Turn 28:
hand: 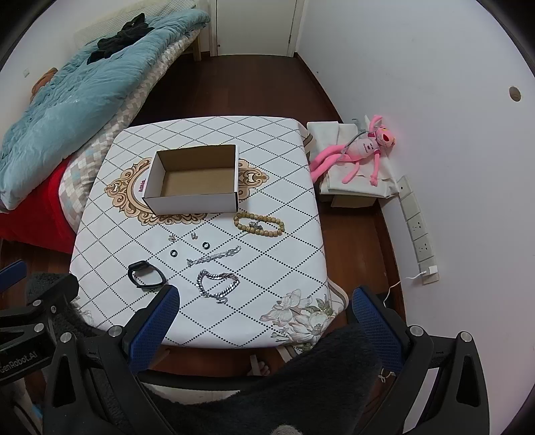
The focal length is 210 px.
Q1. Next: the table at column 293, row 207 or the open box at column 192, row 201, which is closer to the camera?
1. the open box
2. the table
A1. 1

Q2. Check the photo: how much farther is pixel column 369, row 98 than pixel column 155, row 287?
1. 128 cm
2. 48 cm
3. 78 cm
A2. 2

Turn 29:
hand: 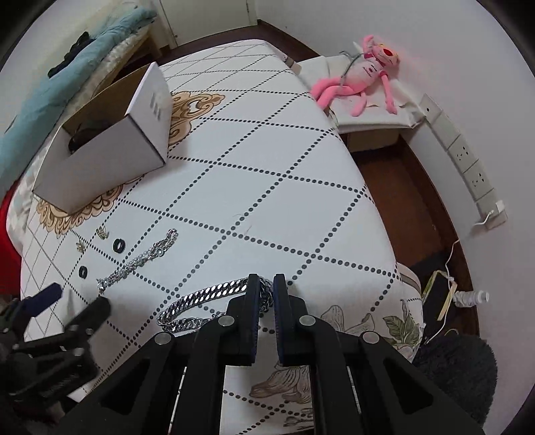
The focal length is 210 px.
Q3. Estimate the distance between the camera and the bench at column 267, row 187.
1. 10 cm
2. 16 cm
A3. 2

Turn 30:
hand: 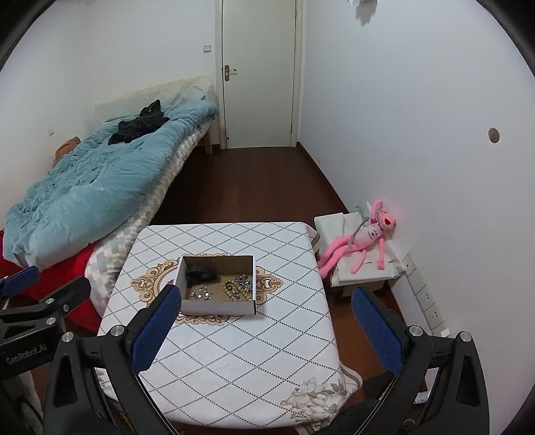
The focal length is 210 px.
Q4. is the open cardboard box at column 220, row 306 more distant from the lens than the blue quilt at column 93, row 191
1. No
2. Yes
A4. 1

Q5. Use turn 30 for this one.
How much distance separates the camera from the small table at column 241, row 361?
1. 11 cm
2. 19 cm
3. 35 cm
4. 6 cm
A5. 3

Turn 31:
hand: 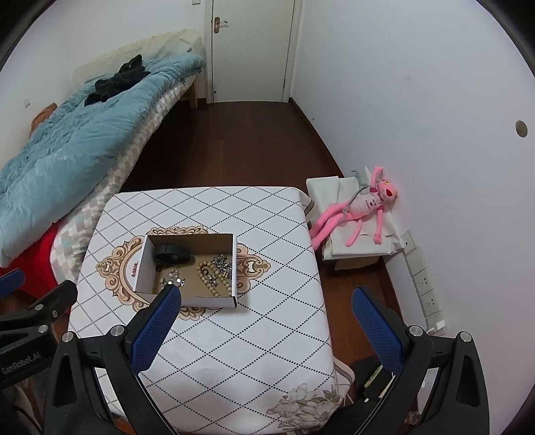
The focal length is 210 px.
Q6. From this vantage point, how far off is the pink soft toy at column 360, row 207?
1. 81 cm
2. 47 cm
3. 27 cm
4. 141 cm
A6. 1

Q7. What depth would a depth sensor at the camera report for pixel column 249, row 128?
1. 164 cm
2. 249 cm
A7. 1

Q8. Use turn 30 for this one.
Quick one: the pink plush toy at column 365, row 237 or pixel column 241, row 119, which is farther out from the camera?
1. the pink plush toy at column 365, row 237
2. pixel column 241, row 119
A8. 2

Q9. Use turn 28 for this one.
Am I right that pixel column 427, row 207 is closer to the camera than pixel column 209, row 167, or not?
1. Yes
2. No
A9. 2

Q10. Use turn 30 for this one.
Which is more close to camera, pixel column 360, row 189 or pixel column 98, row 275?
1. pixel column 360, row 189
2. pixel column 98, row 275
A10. 2

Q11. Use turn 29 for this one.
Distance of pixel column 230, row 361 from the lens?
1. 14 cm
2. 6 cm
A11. 2

